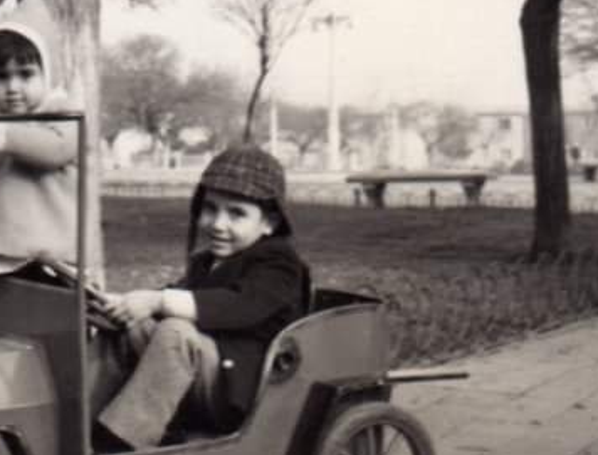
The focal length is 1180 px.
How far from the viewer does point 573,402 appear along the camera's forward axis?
6.26 metres

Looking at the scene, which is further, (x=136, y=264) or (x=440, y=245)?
(x=440, y=245)

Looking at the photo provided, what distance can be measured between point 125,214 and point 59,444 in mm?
18939

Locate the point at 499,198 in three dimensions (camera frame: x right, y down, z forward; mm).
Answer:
(5260, -748, 30922)

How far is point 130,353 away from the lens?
3.73m

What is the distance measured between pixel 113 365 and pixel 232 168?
737 mm

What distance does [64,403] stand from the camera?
3.38m

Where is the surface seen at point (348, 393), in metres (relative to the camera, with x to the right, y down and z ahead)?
(0.17, 0.56, 3.98)

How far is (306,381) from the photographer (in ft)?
12.5

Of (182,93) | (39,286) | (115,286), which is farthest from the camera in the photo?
(182,93)

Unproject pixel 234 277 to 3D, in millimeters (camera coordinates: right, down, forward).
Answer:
(-211, 164, 3871)

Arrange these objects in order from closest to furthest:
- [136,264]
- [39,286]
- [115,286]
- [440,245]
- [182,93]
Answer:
[39,286]
[115,286]
[136,264]
[440,245]
[182,93]

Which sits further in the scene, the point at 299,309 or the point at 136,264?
the point at 136,264

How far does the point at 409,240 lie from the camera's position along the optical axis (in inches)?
650

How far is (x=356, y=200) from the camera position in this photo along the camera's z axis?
26819mm

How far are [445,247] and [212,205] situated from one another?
38.0 feet

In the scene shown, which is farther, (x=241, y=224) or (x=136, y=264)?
(x=136, y=264)

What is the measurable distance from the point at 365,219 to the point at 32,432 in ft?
58.9

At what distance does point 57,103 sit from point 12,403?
1.14 metres

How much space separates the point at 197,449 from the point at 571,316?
6.08 metres

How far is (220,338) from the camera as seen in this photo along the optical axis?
12.4 feet

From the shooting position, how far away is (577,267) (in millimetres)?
10335

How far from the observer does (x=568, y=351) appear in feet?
25.6
